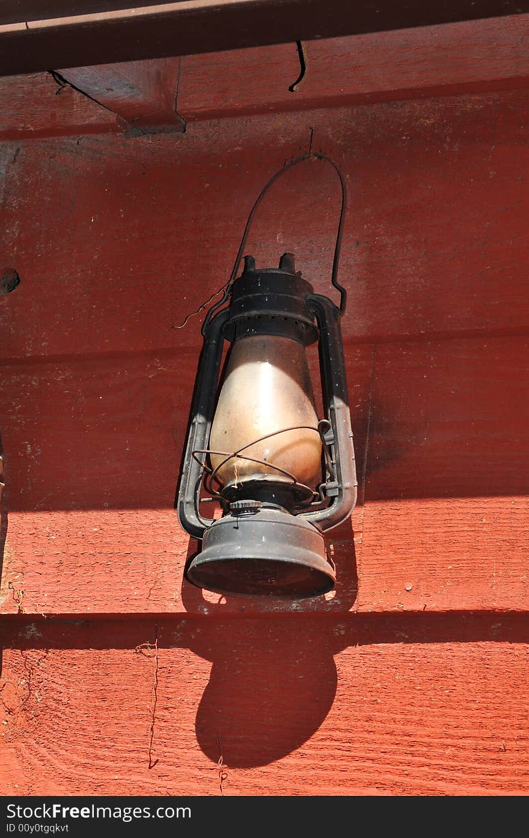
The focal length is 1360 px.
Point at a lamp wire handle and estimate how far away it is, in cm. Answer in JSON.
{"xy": [250, 221], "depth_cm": 119.4}
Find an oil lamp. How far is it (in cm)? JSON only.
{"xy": [268, 439], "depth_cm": 101.5}
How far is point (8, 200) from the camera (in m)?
1.30
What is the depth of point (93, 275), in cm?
125.5
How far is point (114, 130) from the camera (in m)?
1.28
